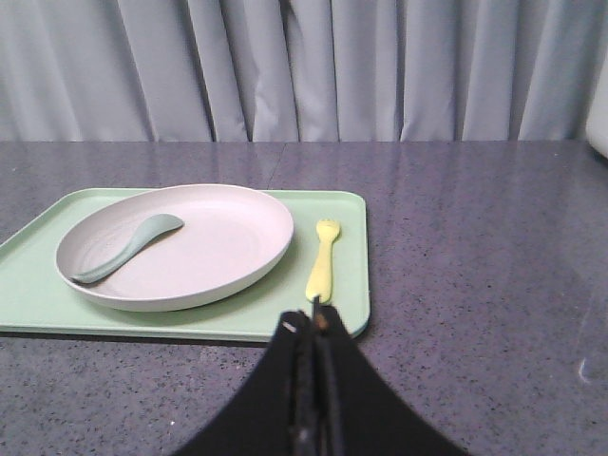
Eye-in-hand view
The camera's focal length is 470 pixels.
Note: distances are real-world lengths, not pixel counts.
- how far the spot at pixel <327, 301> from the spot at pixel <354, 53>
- 45.2 centimeters.
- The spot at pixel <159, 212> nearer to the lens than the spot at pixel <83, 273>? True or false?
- False.
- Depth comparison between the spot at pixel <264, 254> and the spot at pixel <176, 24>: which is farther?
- The spot at pixel <176, 24>.
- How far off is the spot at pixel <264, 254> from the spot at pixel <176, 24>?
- 45.9 centimeters.
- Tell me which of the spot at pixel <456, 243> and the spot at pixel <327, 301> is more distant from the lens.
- The spot at pixel <456, 243>.
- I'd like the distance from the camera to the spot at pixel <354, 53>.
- 71.2 centimeters.
